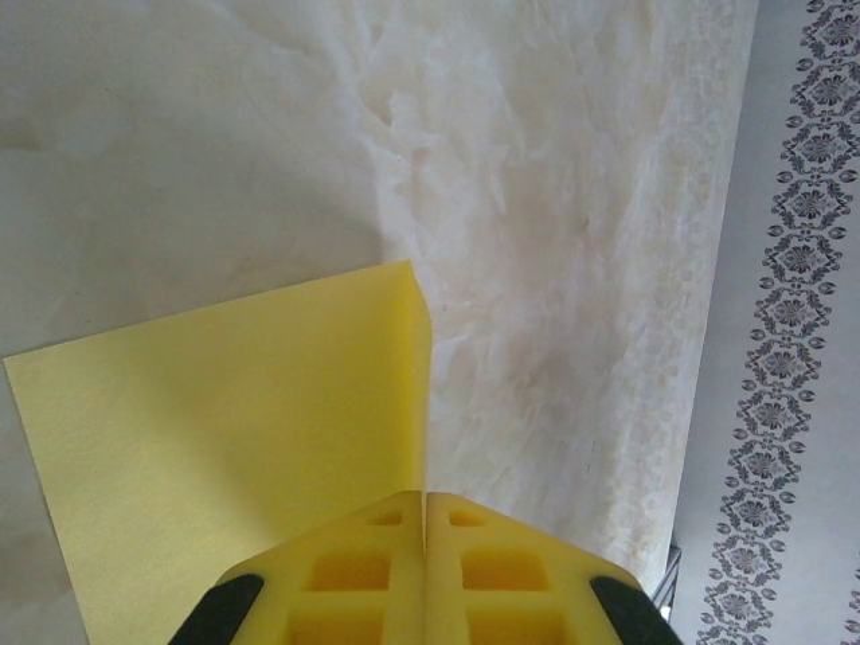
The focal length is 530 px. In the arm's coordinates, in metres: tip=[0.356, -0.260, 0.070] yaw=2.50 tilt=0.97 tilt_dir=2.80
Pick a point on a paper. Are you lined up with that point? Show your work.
Paper: at (198, 437)
Spot straight below the gripper: (245, 445)
Offset right in the picture ≈ -0.011 m
Offset up in the picture ≈ 0.005 m
Picture right, in the arm's axes = (cos(yaw), sin(yaw)) = (cos(2.50), sin(2.50)) = (-0.801, 0.598)
Picture up, in the arm's axes = (-sin(yaw), cos(yaw)) = (-0.598, -0.801)
Move = offset right × picture right + offset up × picture up = -0.011 × (-0.801, 0.598) + 0.005 × (-0.598, -0.801) = (0.006, -0.011) m
Goal = tip + move = (0.356, -0.260) + (0.006, -0.011) = (0.362, -0.271) m
Distance to move = √(0.006² + (-0.011)²) = 0.013 m
Lined up (within 0.02 m)? 0.013 < 0.02, so yes
